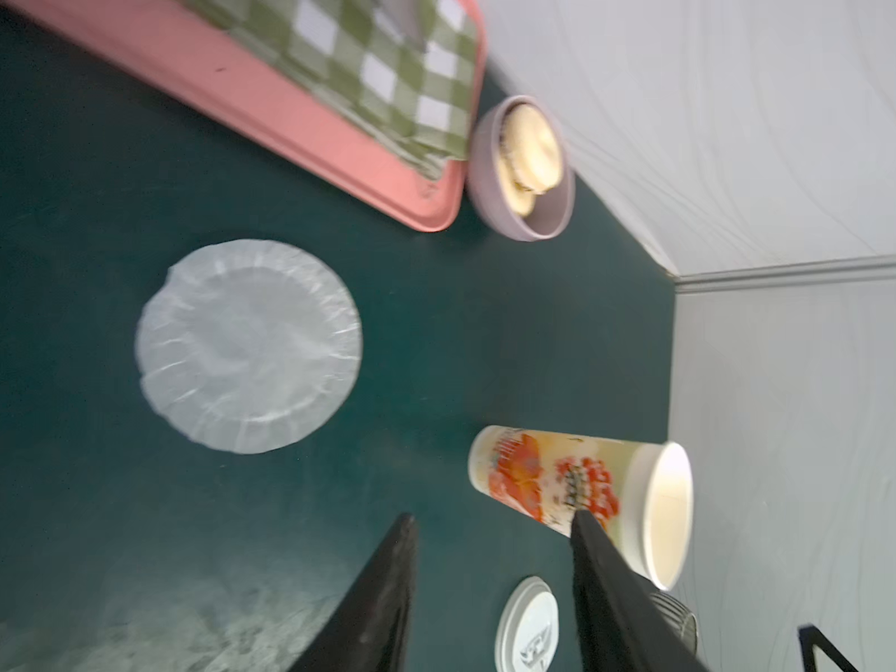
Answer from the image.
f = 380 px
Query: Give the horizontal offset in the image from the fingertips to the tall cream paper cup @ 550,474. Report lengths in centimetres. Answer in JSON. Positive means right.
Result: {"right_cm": 4.1}
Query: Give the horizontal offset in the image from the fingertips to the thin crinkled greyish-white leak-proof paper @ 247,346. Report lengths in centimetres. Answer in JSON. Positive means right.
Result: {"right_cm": -14.5}
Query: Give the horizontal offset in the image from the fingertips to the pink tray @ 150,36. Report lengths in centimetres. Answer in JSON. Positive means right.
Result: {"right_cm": -17.4}
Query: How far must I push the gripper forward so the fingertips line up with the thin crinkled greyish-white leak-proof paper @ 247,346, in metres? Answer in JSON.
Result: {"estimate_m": 0.131}
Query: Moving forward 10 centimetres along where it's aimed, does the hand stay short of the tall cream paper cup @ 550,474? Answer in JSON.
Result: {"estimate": true}
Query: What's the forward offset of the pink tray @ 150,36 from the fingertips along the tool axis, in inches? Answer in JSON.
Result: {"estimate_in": 6.6}
